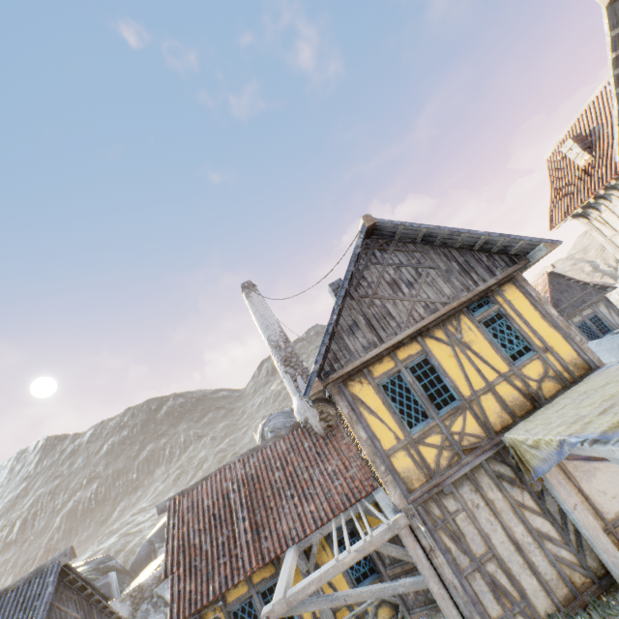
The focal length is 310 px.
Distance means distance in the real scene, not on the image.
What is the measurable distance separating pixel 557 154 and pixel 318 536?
17.5 m

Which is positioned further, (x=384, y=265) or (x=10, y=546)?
(x=10, y=546)

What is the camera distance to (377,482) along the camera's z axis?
830cm

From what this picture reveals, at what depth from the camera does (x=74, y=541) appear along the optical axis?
68125 mm

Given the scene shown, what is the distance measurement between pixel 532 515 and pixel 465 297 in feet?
15.6

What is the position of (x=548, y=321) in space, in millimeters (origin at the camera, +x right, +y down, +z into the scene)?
(5940, 300, 7680)

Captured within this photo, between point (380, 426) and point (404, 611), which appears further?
point (404, 611)

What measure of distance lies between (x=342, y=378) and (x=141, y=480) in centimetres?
9430

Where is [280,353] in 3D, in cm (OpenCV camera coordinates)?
(-116, 179, 1262)

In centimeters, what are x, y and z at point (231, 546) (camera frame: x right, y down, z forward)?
(-232, 709, 924)

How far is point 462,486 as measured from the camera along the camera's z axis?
6578 mm

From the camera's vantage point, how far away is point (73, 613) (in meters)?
10.0

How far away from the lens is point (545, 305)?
7871mm

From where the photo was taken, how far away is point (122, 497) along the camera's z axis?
76000mm

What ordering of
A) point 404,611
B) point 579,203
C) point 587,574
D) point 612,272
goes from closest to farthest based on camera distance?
1. point 587,574
2. point 404,611
3. point 579,203
4. point 612,272

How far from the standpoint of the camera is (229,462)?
455 inches

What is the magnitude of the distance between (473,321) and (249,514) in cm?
876

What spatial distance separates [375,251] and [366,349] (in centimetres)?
270

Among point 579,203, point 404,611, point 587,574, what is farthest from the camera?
point 579,203

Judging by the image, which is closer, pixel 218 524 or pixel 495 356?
pixel 495 356

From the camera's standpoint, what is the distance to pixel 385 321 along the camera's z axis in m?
7.62

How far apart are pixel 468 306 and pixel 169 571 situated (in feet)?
37.3

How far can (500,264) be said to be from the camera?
800cm
